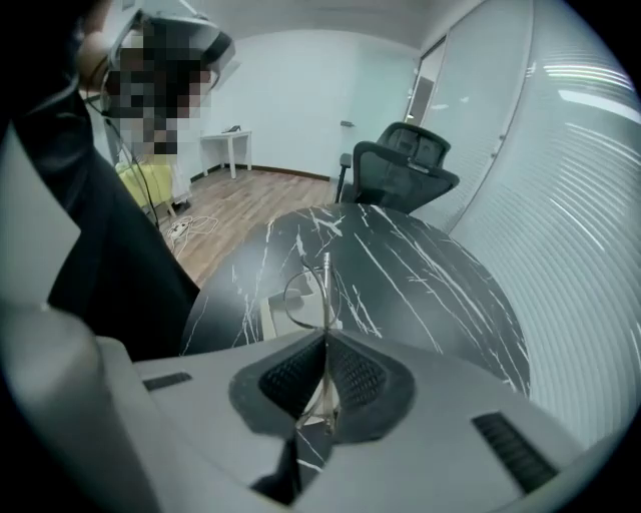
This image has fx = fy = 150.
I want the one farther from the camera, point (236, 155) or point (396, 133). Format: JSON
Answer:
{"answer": "point (236, 155)"}
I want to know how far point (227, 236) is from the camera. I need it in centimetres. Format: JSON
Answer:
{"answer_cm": 119}
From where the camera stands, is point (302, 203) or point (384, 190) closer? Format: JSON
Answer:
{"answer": "point (384, 190)"}
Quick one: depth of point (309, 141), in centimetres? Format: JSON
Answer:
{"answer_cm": 206}
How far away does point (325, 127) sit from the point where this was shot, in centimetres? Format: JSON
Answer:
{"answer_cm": 189}
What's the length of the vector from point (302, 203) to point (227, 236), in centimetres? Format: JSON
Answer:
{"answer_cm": 93}
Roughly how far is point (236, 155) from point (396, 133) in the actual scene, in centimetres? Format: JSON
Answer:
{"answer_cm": 280}
